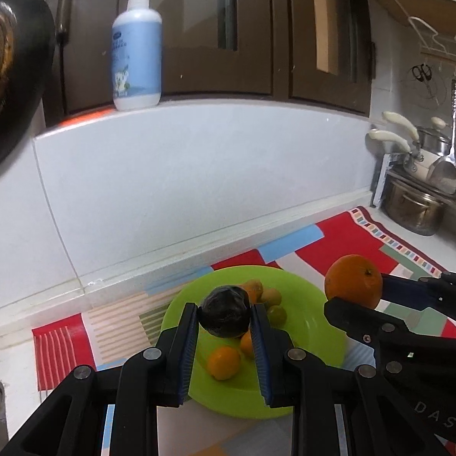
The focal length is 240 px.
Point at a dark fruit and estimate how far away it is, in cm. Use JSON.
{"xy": [223, 312], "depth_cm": 10.6}
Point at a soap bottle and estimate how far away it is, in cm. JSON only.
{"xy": [144, 85], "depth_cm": 20.6}
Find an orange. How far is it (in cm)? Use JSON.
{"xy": [353, 279], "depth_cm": 12.5}
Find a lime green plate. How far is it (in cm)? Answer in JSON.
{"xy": [236, 397], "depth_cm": 20.0}
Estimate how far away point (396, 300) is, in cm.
12.6
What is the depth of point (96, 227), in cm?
25.7
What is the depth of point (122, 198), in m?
0.257
